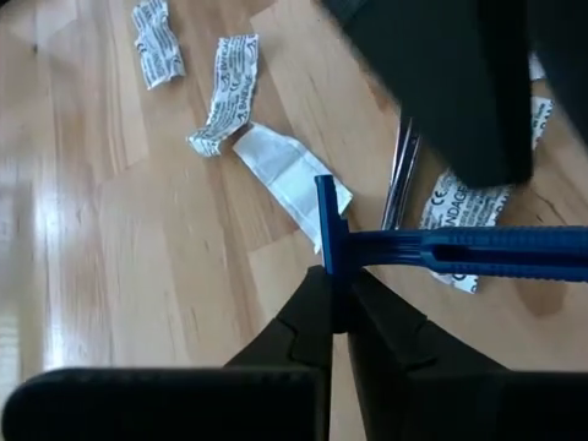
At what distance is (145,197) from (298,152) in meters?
0.098

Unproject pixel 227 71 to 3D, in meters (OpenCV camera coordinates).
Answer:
(-0.039, -0.088, 0.235)

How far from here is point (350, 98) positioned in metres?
0.198

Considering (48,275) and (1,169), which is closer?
(48,275)

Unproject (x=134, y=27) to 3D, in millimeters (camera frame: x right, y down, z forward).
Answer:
(-116, -141, 291)

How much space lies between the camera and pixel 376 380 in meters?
0.072

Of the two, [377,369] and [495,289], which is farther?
[495,289]

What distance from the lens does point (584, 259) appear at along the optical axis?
6.2cm

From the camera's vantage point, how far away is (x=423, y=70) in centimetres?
5.9

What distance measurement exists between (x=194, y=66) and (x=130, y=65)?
0.192ft

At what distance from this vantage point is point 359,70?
202 millimetres

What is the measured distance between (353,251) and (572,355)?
0.094 meters

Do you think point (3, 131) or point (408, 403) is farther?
point (3, 131)

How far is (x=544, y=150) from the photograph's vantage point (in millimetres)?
155

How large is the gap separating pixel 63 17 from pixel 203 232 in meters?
0.259

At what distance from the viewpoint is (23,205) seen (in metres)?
0.277

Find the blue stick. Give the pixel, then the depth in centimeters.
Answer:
(484,251), 7.7 centimeters

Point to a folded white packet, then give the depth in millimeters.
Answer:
(282, 172), 199 millimeters

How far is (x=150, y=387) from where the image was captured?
3.5 centimetres
